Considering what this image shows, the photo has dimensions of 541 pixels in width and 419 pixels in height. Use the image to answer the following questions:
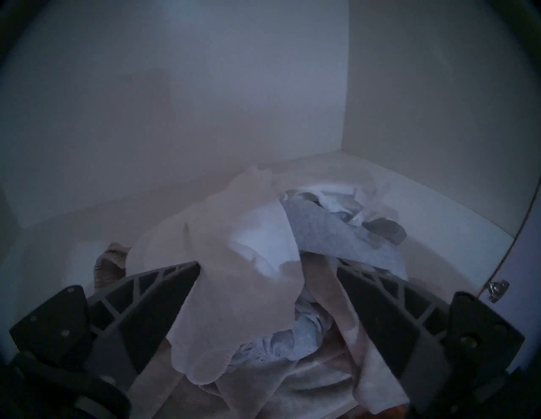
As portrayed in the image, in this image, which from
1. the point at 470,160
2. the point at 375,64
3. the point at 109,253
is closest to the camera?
the point at 109,253

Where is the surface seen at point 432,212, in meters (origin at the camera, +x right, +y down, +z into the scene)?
(0.298, 0.008, 0.342)

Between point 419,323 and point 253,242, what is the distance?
84 mm

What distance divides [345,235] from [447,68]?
0.44 metres

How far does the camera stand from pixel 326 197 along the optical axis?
159mm

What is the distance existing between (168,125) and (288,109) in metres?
0.30

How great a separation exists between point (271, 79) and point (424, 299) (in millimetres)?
538

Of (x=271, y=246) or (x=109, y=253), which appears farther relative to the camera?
(x=109, y=253)

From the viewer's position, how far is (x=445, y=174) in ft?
1.25

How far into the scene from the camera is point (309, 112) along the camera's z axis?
554 millimetres

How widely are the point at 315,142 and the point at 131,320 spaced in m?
0.63

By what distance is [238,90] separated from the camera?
1.509ft

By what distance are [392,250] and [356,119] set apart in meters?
0.55

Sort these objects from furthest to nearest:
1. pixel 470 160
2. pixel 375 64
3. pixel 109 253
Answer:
pixel 375 64 → pixel 470 160 → pixel 109 253

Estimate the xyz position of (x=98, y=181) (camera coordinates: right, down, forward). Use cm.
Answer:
(-39.8, -6.4, 42.9)

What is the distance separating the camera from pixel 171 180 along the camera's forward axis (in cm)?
49.9

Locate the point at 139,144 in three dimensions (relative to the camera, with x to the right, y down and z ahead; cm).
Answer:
(-29.2, -14.5, 43.2)

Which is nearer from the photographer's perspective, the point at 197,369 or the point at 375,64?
the point at 197,369

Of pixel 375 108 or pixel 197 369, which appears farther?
pixel 375 108

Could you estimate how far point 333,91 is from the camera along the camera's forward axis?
0.55 meters

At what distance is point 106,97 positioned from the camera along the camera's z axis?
1.177 ft

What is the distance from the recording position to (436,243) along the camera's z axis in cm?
27.6

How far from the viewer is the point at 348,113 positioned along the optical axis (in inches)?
23.21
